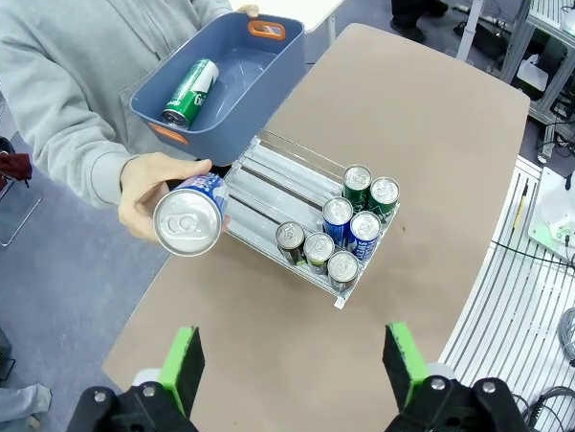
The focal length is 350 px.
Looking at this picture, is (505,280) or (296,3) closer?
(505,280)

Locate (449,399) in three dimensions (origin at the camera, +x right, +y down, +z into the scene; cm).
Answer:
(5.0, 5.7, 8.9)

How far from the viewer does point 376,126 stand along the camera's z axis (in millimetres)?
795

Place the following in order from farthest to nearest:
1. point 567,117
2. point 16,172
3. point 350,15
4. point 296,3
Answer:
1. point 350,15
2. point 16,172
3. point 567,117
4. point 296,3

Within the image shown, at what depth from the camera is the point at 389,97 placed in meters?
0.824

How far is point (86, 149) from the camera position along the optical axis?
410mm

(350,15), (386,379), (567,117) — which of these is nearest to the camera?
(386,379)

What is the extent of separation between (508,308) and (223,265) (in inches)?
27.43

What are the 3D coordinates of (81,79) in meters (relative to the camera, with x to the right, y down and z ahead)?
(-0.371, -0.246, 0.510)

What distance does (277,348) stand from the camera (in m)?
0.636

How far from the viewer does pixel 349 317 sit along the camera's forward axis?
2.104ft

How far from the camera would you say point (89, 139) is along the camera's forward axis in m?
0.428

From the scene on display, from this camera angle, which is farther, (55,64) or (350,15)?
(350,15)

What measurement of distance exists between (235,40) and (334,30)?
31.87 inches

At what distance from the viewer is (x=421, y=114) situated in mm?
794

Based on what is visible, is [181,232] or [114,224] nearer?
[181,232]

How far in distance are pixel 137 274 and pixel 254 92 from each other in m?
1.510

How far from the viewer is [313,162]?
0.777 metres

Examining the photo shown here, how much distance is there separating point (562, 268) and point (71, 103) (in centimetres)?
118.3

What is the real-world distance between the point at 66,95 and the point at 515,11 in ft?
10.754

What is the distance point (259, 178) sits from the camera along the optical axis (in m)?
0.778

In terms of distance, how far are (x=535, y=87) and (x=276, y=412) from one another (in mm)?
2076

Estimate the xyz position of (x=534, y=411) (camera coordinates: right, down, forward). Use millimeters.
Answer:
(599, 472, 582)
